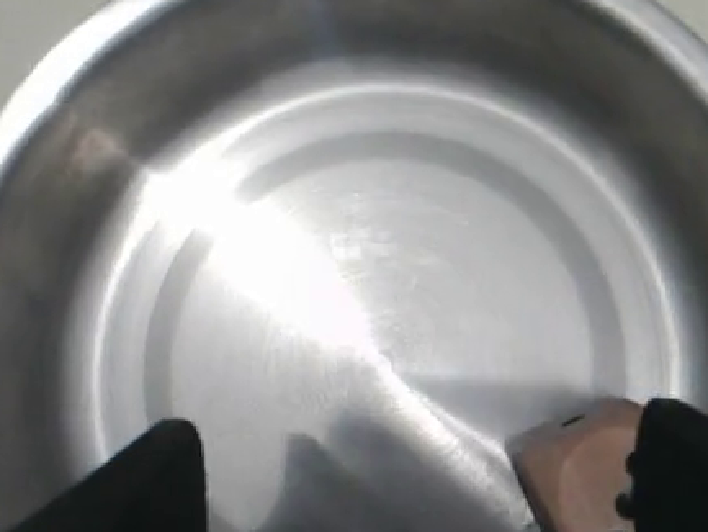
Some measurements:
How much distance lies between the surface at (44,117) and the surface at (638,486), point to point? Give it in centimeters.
13.3

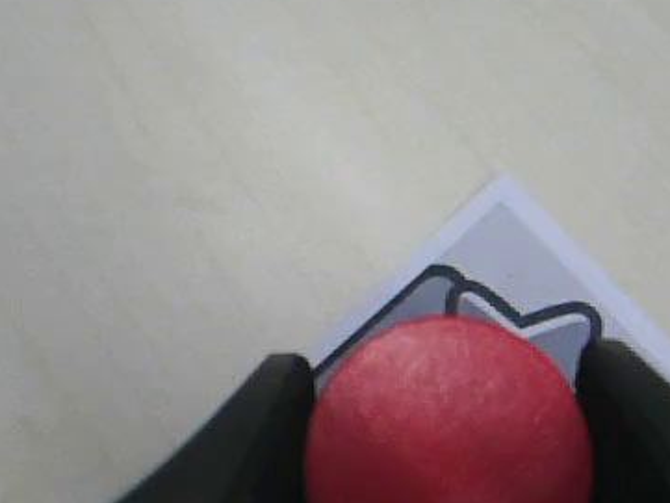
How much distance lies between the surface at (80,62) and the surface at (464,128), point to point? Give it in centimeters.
7.4

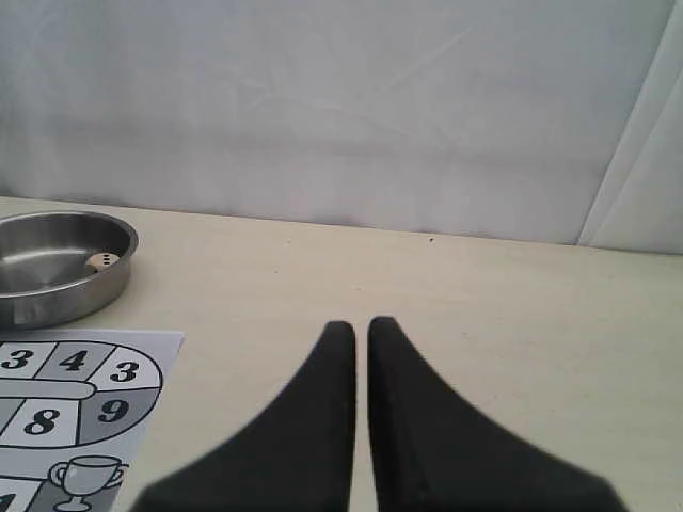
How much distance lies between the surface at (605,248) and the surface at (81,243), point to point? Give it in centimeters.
66.0

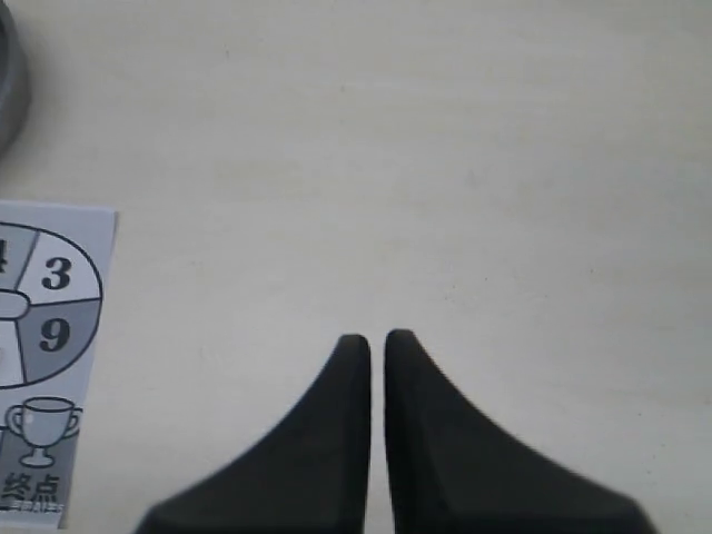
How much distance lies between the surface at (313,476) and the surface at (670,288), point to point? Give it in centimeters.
41.8

